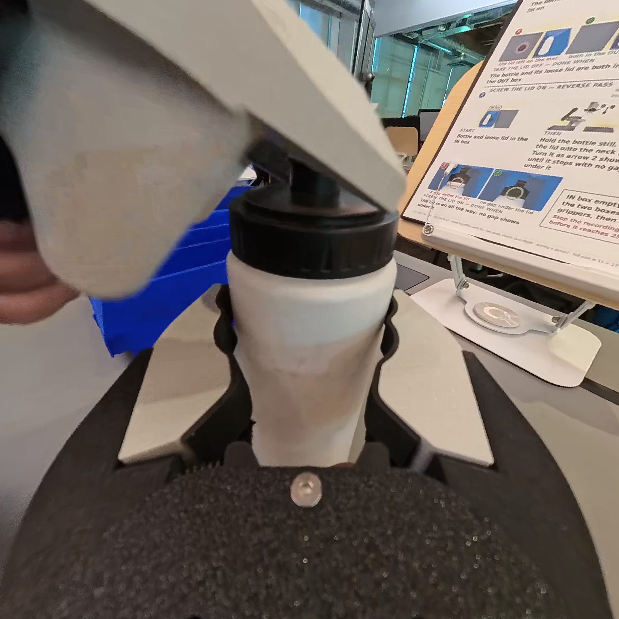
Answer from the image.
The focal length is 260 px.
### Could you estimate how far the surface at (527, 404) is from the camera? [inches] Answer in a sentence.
The camera sees the surface at (527, 404) at a depth of 10.8 inches.

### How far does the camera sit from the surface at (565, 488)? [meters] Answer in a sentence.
The distance from the camera to the surface at (565, 488) is 0.054 meters.

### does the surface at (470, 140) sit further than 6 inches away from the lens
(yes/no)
yes

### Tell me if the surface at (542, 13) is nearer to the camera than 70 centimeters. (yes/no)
yes

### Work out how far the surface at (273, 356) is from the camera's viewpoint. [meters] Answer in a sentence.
The camera sees the surface at (273, 356) at a depth of 0.104 meters.

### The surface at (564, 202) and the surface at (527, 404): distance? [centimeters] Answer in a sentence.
The surface at (527, 404) lies at a distance from the surface at (564, 202) of about 20.8 centimeters.

